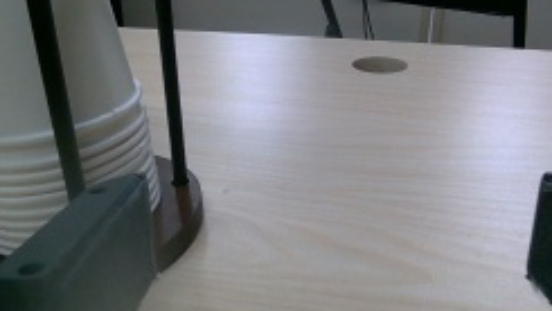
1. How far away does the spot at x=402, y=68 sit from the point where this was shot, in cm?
approx. 42.3cm
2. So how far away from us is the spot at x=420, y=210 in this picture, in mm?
approx. 233mm
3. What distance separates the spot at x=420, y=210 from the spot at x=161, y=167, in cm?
approx. 13.3cm
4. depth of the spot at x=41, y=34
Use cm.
approx. 15.0cm
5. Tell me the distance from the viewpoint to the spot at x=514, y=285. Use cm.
approx. 18.4cm
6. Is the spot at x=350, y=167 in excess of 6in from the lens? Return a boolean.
true
